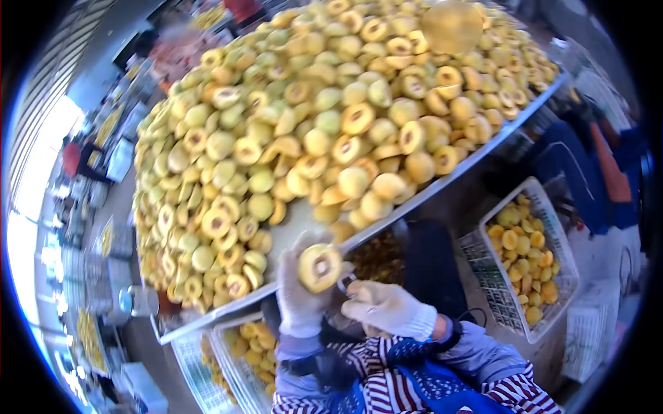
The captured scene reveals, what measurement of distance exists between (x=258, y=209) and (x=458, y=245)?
77.8cm

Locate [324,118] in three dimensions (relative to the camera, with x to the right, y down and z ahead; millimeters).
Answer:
(-14, -197, 463)

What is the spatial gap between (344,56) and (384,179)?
35.2 centimetres

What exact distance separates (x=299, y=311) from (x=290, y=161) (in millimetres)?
350

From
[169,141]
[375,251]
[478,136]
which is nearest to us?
[478,136]

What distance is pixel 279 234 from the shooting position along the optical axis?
1.831 ft

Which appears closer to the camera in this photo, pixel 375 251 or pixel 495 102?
pixel 495 102

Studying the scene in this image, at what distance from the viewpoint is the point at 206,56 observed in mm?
437

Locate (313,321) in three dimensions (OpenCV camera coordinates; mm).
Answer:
(-27, 181, 292)

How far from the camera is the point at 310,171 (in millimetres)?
462

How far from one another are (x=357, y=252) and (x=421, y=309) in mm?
571

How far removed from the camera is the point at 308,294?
294 mm

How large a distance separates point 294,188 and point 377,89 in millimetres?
298

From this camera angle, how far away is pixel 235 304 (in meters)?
0.467

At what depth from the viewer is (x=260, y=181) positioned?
1.641 feet

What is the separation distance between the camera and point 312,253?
301mm

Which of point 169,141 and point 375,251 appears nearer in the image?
point 169,141

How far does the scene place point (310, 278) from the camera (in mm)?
299

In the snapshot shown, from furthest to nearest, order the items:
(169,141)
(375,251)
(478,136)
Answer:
(375,251), (169,141), (478,136)

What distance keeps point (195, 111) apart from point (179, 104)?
0.056 metres

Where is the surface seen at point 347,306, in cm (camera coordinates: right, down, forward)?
(2.2, 13.8, 26.0)

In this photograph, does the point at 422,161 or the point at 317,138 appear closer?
the point at 422,161

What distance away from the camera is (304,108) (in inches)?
18.61
